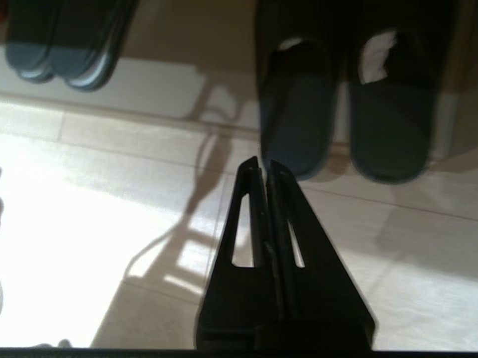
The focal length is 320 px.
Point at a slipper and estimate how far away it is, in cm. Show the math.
Position in the image: (296, 60)
Edge pixels: (258, 90), (337, 87)
Size in pixels = √((337 - 258)² + (90 - 87)²) = 79 px
True size ≈ 9.1 cm
Distance = focal length × true size / size in pixels = 320 × 9.1 / 79 = 36.9 cm
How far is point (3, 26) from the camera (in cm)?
48.4
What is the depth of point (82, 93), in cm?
45.1
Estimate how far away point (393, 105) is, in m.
0.336
